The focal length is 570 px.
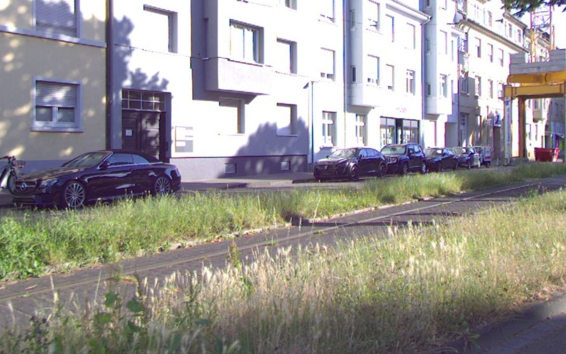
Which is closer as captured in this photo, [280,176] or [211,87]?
[211,87]

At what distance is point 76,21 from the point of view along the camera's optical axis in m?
18.3

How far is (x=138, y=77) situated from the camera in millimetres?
20246

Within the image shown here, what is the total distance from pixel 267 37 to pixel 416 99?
19165mm

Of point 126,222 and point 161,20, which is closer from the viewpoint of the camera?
point 126,222

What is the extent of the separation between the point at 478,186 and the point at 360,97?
13885mm

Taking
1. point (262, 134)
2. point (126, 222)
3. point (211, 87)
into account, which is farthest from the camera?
point (262, 134)

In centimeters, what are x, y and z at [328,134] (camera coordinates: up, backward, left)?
(229, -3190, -249)

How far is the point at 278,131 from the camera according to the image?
91.5 feet

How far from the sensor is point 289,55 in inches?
1125

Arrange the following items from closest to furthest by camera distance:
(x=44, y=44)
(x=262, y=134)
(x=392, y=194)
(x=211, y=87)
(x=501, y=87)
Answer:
(x=392, y=194) < (x=44, y=44) < (x=211, y=87) < (x=262, y=134) < (x=501, y=87)

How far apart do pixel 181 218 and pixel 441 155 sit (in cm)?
2688

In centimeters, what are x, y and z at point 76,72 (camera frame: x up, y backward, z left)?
(333, -1818, 691)

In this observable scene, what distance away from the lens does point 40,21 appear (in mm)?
17199

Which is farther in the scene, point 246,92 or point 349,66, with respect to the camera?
point 349,66

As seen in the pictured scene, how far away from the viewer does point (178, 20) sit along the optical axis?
21805mm

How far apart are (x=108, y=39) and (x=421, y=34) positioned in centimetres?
2834

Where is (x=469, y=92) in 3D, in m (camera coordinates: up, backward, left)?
(7.12, -50.58, -16.06)

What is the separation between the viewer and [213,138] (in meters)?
23.7

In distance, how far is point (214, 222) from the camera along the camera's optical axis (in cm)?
950

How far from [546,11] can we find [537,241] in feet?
158

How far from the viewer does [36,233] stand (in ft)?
22.8

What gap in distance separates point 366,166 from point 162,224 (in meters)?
17.8
